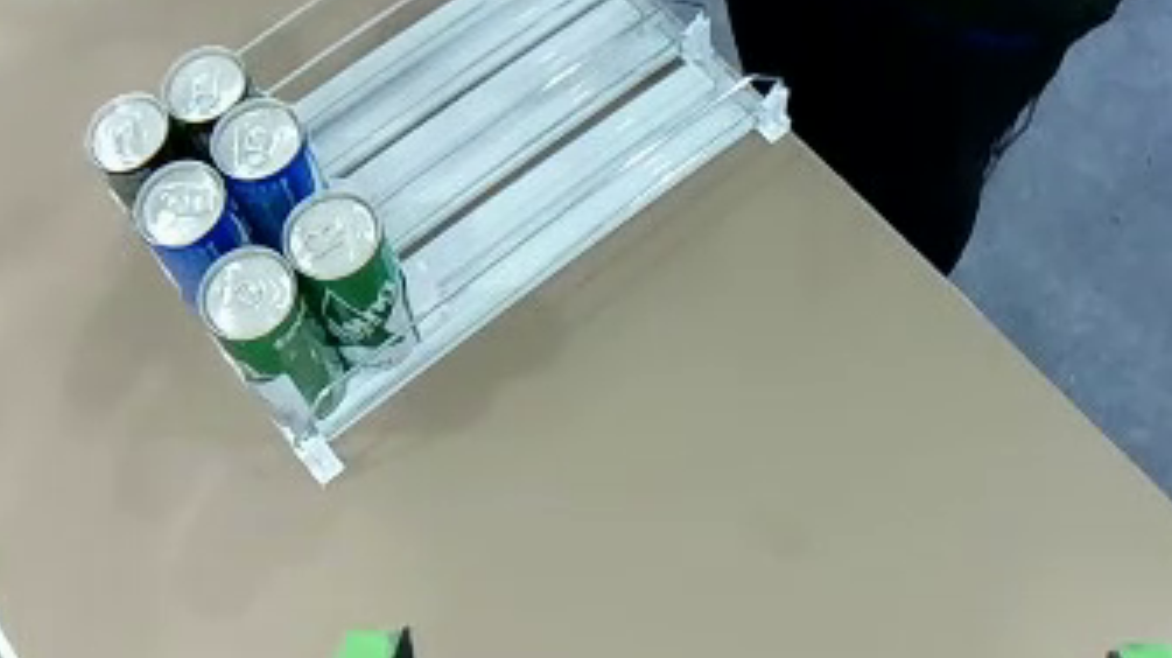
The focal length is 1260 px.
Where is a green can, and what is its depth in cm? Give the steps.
Position in the image: (344, 260)
Edges: (306, 303), (398, 261)
Span in pixels = √((398 − 306)² + (303 − 261)²) = 101 px
Actual span ≈ 5.4 cm
Depth = focal length × actual span ÷ span in pixels = 1260 × 5.4 ÷ 101 = 67.4 cm
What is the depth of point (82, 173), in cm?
78.3
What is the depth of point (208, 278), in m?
0.606
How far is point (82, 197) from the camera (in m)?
0.776
